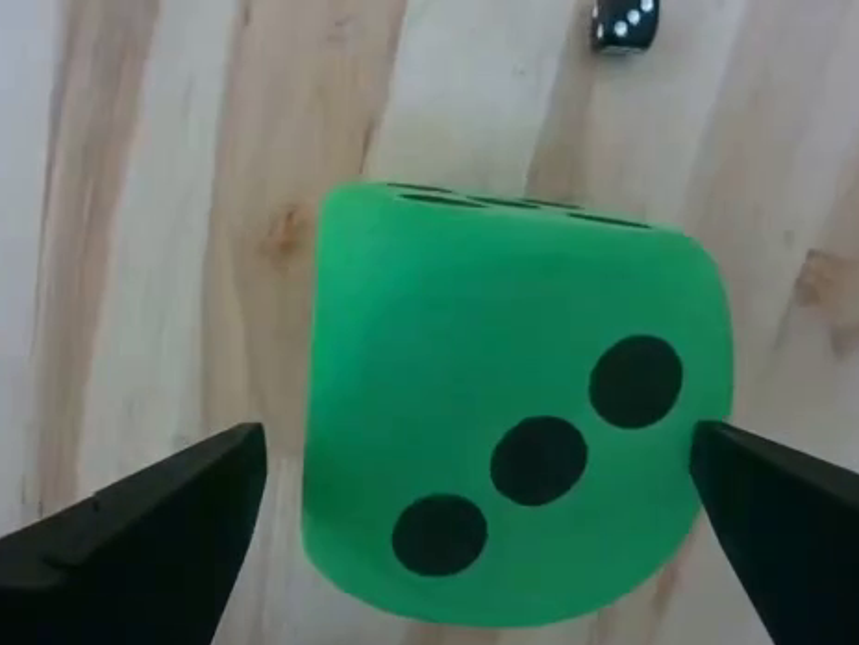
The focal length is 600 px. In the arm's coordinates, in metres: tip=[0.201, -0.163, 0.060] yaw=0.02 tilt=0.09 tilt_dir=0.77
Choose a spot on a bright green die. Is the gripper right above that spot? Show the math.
Bright green die: pixel (522, 345)
Going straight down, the gripper lands at: (482, 443)
Error right in the picture: about 0.005 m
Error up in the picture: about 0.021 m
Picture right, in the arm's axes = (cos(yaw), sin(yaw)) = (cos(0.02), sin(0.02)) = (1.000, 0.020)
Picture up, in the arm's axes = (-sin(yaw), cos(yaw)) = (-0.020, 1.000)
Move = error right * picture right + error up * picture up = 0.005 * (1.000, 0.020) + 0.021 * (-0.020, 1.000) = (0.005, 0.021) m
New position = tip + move = (0.201, -0.163) + (0.005, 0.021) = (0.206, -0.142) m
Length of the move = sqrt(0.005^2 + 0.021^2) = 0.022 m
Lined up (within 0.02 m)? 0.022 >= 0.02, so no
